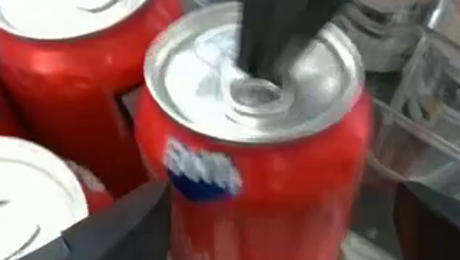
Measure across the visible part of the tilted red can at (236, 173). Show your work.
True size ≈ 5.6 cm
Edge pixels: (141, 151), (353, 201)
Size in the image = √((353 - 141)² + (201 - 151)²) = 218 px
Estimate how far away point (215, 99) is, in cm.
10.7
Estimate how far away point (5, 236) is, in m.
0.093
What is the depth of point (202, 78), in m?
0.112
